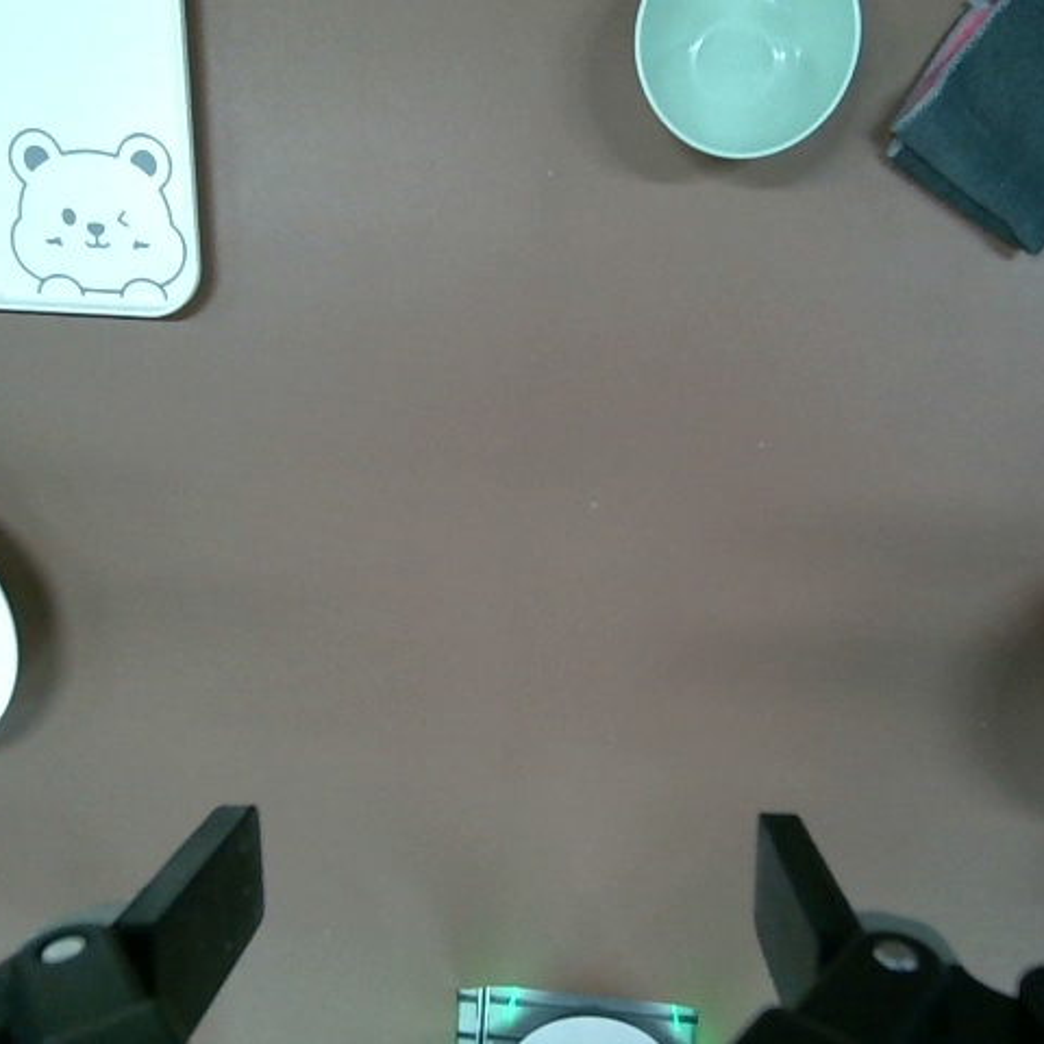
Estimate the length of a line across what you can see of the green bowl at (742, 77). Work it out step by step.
Physical span ≈ 11.6 cm
Opposite edges: (640, 79), (849, 79)
Span in pixels = 849 - 640 = 209 px
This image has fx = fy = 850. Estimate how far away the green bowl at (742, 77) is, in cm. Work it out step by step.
Depth = focal length × physical span / span in pixels = 850 × 11.6 / 209 = 47.2 cm
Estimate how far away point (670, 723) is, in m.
0.606
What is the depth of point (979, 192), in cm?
49.0
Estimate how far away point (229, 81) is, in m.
0.514
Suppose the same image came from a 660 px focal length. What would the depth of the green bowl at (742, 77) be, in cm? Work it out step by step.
Depth = focal length × physical span / span in pixels = 660 × 11.6 / 209 = 36.6 cm
